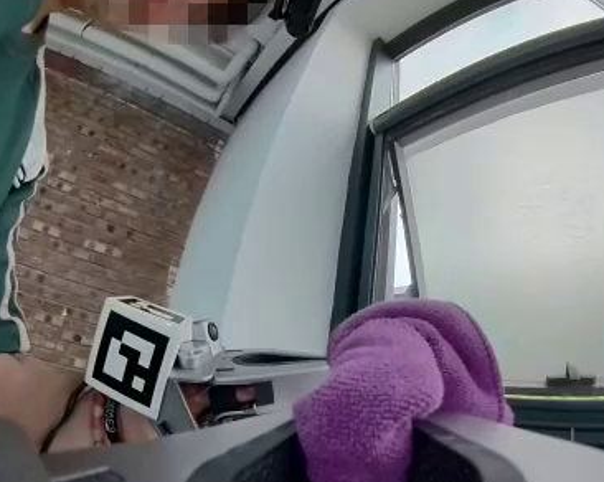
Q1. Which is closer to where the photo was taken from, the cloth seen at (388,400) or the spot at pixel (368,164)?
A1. cloth seen at (388,400)

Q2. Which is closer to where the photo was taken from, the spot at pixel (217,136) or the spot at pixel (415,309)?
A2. spot at pixel (415,309)

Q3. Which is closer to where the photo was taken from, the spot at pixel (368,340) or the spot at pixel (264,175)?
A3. spot at pixel (368,340)

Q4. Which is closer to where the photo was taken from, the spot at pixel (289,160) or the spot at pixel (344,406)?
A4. spot at pixel (344,406)

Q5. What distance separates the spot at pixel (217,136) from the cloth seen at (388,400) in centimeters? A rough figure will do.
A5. 192

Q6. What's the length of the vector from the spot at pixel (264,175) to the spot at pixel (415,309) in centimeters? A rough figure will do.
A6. 48

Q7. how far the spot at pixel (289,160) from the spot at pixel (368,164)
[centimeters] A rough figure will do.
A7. 25

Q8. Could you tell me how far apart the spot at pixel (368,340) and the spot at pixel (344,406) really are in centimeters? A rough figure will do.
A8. 3

